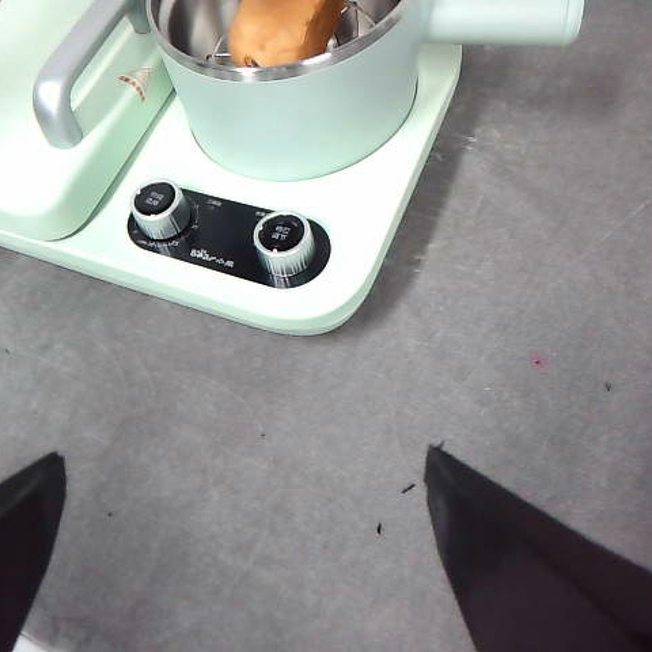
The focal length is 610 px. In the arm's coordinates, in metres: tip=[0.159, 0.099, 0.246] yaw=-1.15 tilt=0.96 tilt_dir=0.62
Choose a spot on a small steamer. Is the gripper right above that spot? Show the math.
Small steamer: pixel (295, 95)
Where the gripper would land: (362, 617)
Error right in the image ~ 0.001 m
Error up in the image ~ 0.235 m
Image right, in the arm's axes = (cos(yaw), sin(yaw)) = (cos(-1.15), sin(-1.15)) = (0.408, -0.913)
Image up, in the arm's axes = (-sin(yaw), cos(yaw)) = (0.913, 0.408)
Move = error right * image right + error up * image up = 0.001 * (0.408, -0.913) + 0.235 * (0.913, 0.408) = (0.215, 0.095) m
Goal = tip + move = (0.159, 0.099) + (0.215, 0.095) = (0.374, 0.194) m
Distance to move = sqrt(0.215**2 + 0.095**2) = 0.235 m
Lined up (within 0.02 m)? 0.235 >= 0.02, so no
